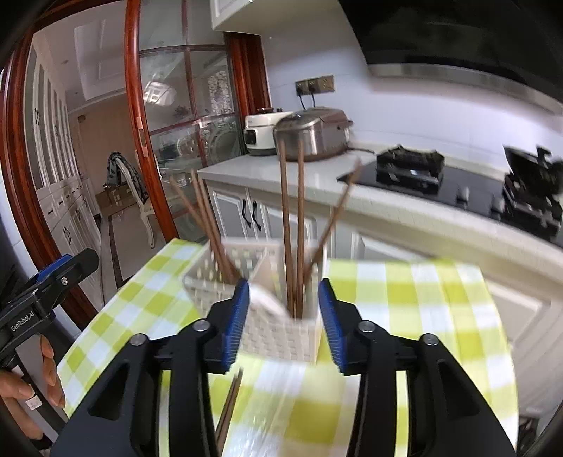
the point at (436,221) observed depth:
354 mm
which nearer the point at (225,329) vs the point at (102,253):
the point at (225,329)
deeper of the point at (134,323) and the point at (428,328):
the point at (134,323)
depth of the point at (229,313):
90 mm
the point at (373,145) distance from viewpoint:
908 mm
